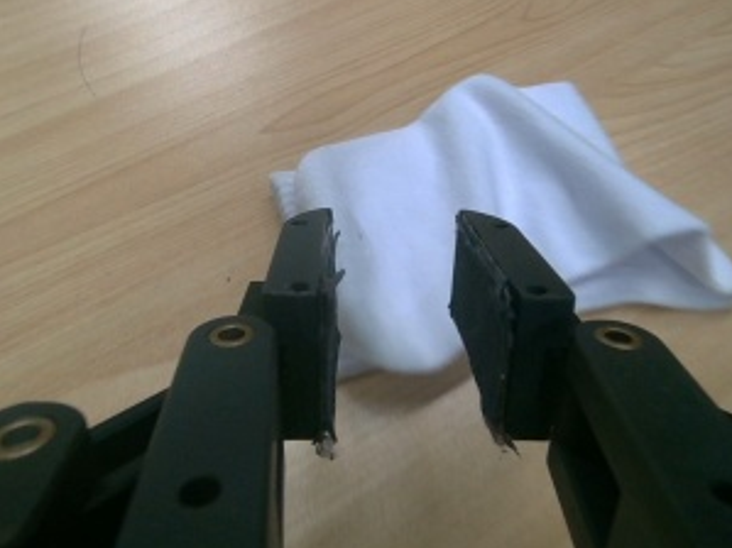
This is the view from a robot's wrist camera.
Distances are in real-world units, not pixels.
What's the spatial distance between the spot at pixel (192,373) and the spot at pixel (679,321)? No need to be exact.
=> roughly 16 centimetres
Camera-to-spot at pixel (703,304) range? No need to be exact.
=> roughly 17 centimetres
Along the viewing direction, how far away is the spot at pixel (192,373)? No need to be exact.
=> roughly 7 centimetres
If I'm looking through this camera, how far away is the spot at pixel (106,89)? No need to be exact.
=> roughly 20 centimetres
What's the camera depth reading for the spot at pixel (339,434)? No need to be exact.
=> roughly 15 centimetres
does the spot at pixel (13,81) sit closer to the lens than the spot at pixel (679,321) does
(yes/no)
=> no
Are the camera and the spot at pixel (610,72) separated by more than 40 centimetres? (yes/no)
=> no
